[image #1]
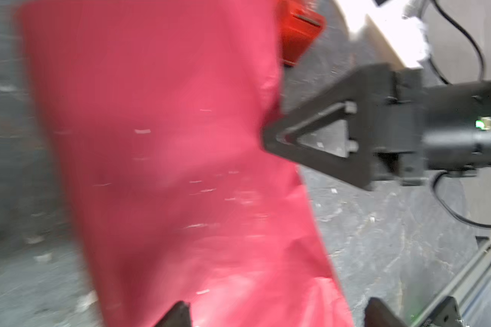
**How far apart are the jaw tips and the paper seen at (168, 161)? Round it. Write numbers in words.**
four inches

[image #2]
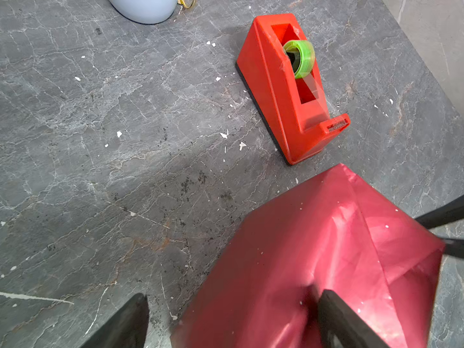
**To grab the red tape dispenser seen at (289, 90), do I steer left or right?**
right

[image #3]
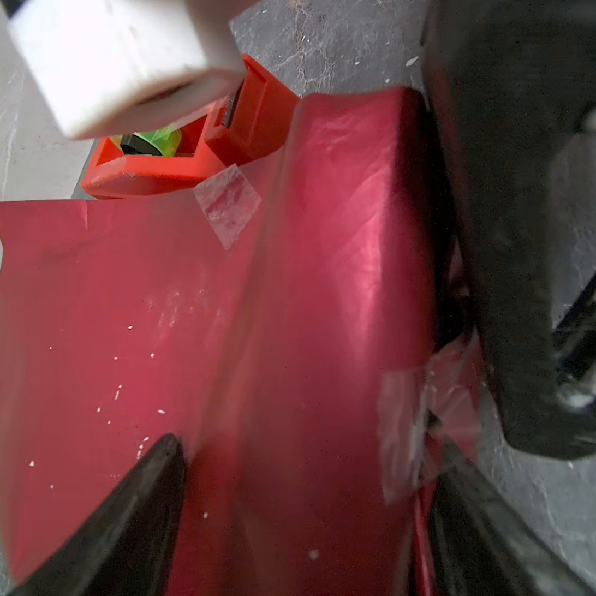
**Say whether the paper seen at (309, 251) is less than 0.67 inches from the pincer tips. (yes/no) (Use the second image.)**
no

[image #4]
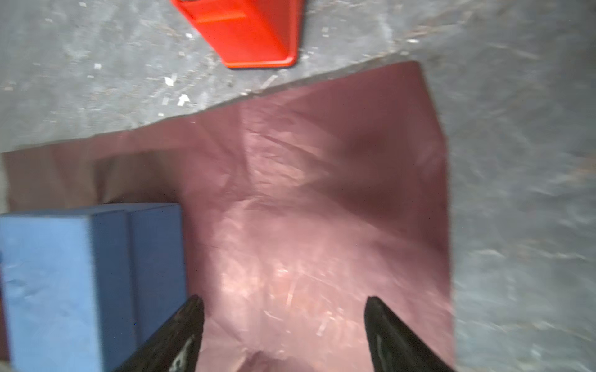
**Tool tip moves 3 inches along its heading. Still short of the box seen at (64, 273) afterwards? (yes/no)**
no

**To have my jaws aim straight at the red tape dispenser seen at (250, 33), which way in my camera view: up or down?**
up

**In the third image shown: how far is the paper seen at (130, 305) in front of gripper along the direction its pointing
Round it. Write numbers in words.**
two inches

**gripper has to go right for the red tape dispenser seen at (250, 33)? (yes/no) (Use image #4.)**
no

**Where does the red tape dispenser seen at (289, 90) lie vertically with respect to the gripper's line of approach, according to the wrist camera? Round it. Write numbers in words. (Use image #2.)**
three inches up

